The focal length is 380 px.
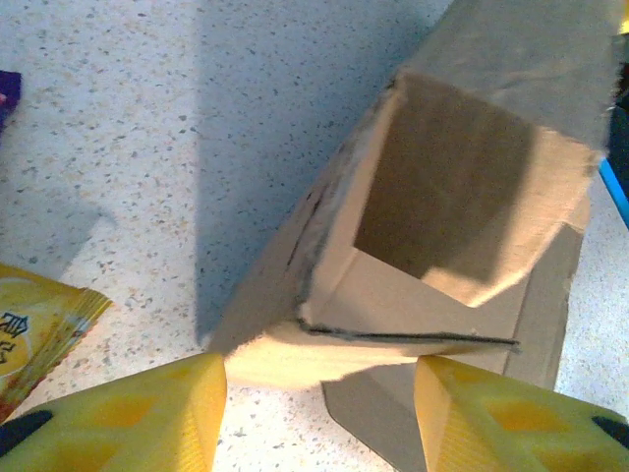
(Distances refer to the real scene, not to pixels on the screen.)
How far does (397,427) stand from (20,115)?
0.271 metres

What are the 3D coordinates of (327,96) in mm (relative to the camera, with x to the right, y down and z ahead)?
(10, -106, 292)

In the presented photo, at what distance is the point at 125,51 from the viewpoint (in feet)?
0.723

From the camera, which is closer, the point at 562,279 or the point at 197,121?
the point at 197,121

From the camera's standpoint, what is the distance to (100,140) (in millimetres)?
201

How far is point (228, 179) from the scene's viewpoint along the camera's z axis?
9.17 inches

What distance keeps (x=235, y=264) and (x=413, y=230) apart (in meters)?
0.139

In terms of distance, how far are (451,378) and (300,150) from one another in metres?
0.212

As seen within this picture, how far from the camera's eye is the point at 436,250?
0.102 meters

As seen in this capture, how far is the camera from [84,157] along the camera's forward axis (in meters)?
0.195

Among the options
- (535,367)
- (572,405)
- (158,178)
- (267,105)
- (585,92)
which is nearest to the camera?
(572,405)

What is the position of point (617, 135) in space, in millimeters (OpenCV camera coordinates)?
(422, -140, 527)

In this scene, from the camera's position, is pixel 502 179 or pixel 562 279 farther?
pixel 562 279

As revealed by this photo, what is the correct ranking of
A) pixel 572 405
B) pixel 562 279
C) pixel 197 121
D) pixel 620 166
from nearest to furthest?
1. pixel 572 405
2. pixel 197 121
3. pixel 562 279
4. pixel 620 166

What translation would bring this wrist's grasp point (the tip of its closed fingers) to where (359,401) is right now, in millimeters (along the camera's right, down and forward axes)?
(26, 68, 141)

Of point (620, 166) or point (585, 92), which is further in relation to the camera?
point (620, 166)

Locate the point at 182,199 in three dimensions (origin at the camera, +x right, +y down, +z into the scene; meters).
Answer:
(-0.075, -0.021, 0.216)

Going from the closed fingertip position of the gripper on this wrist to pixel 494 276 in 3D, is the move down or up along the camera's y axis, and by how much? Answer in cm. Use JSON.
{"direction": "up", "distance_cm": 2.4}

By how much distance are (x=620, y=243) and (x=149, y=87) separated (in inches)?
22.15

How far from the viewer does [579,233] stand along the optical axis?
413mm

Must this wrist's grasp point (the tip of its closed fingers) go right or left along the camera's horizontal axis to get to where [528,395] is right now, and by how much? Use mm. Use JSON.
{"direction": "right", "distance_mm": 38}

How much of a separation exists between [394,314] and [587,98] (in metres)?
0.189

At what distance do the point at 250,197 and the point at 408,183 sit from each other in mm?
153

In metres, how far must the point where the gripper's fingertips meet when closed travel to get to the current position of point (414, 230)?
0.045

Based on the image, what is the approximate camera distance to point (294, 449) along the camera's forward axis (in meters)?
0.211

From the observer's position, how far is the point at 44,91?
19.3cm

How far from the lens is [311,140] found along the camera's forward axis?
0.896 feet
